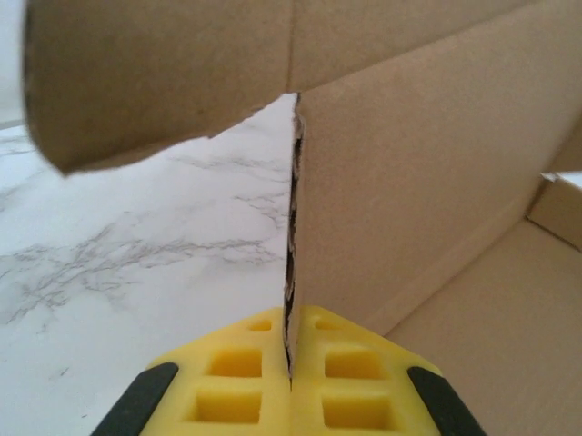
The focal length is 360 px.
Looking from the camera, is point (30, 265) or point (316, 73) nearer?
point (316, 73)

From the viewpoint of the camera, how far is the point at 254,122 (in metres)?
0.395

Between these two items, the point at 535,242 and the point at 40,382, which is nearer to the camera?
the point at 40,382

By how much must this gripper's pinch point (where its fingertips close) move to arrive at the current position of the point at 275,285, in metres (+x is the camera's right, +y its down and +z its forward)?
(-0.012, 0.024, 0.179)

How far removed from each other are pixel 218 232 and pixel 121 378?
127 millimetres

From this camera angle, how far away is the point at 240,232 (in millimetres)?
302

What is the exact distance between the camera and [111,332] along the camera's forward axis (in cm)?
24.4

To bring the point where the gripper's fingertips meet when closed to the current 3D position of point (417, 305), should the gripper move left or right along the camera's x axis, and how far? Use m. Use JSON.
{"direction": "right", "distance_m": 0.089}

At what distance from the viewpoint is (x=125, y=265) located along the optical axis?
0.277 metres

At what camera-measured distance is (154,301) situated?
0.854 ft

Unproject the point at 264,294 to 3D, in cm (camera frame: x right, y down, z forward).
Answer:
(-1.9, 5.9, 26.9)

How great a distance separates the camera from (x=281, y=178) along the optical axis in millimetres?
344

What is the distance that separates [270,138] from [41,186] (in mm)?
221

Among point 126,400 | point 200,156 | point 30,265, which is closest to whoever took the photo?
point 126,400

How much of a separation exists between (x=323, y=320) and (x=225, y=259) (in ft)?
0.695

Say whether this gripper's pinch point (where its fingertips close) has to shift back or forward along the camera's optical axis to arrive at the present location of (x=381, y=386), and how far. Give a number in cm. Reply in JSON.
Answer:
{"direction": "back", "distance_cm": 3.7}

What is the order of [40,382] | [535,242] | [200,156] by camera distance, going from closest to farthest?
[40,382]
[535,242]
[200,156]

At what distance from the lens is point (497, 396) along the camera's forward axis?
225 millimetres

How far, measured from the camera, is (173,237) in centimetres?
29.5

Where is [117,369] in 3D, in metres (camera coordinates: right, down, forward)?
(-0.112, 0.100, 0.230)

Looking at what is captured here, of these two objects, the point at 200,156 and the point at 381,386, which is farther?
the point at 200,156

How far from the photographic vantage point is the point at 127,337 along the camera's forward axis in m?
0.243

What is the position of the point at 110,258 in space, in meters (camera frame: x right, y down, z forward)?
(-0.142, 0.033, 0.279)

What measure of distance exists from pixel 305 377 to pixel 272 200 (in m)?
0.270

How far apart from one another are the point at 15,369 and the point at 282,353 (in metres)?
0.246

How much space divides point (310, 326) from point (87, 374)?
8.42 inches

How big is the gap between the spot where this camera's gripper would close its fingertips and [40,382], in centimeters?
21.6
